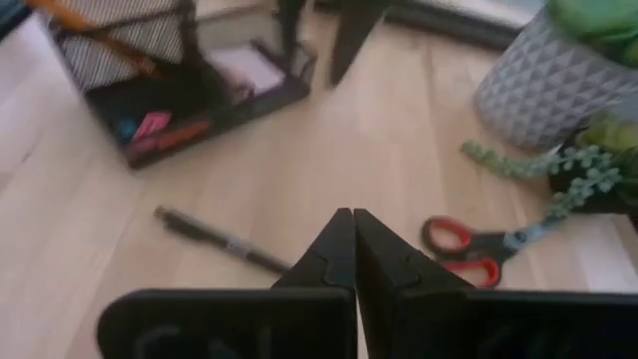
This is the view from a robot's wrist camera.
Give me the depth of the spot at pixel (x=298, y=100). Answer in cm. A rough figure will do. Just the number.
37
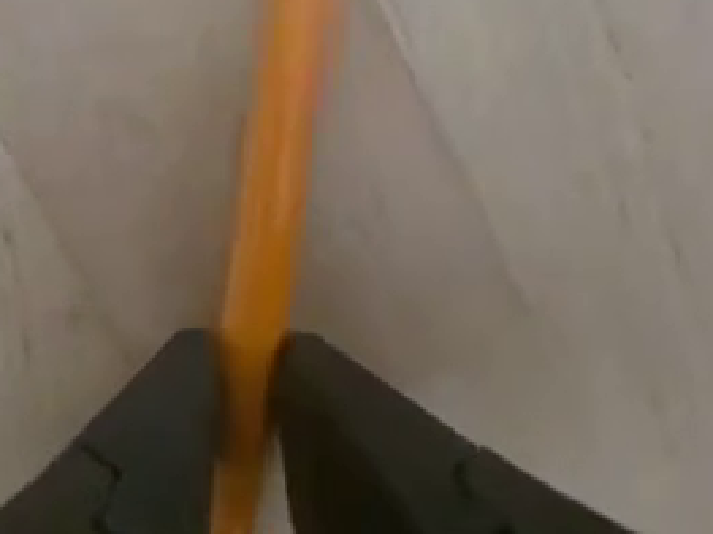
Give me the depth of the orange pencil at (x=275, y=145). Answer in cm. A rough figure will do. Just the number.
9
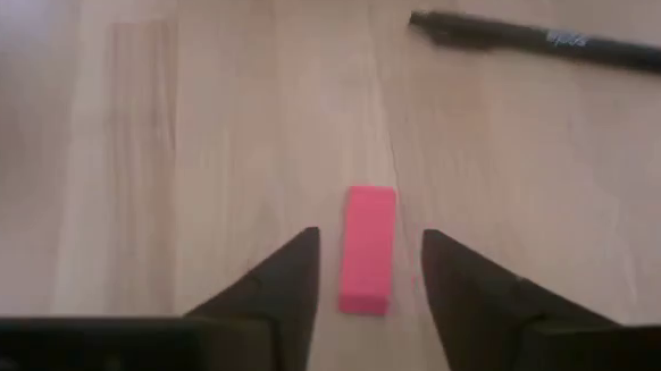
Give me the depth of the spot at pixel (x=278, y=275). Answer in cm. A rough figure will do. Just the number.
7
